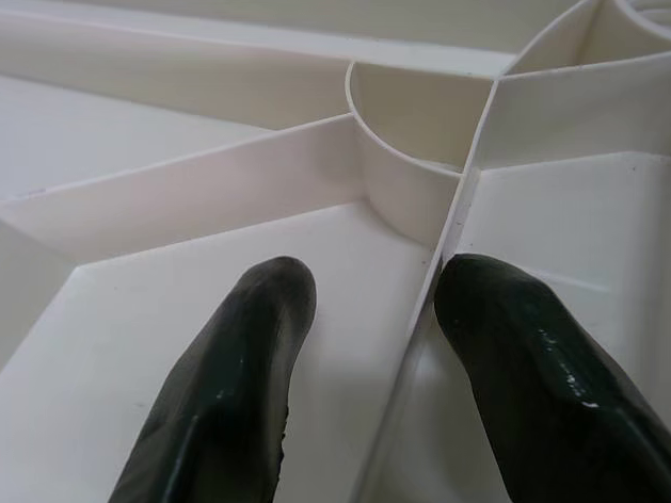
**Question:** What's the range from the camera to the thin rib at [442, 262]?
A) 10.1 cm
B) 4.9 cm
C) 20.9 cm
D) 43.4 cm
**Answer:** A) 10.1 cm

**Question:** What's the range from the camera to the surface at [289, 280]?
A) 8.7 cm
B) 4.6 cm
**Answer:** A) 8.7 cm

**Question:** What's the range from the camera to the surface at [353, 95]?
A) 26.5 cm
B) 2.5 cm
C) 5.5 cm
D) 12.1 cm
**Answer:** D) 12.1 cm

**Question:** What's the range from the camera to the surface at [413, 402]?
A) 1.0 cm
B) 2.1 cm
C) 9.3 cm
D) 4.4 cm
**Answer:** C) 9.3 cm

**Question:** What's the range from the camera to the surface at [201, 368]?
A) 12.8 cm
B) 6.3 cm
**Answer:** B) 6.3 cm

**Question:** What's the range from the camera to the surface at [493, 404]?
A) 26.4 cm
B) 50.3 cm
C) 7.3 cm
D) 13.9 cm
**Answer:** C) 7.3 cm

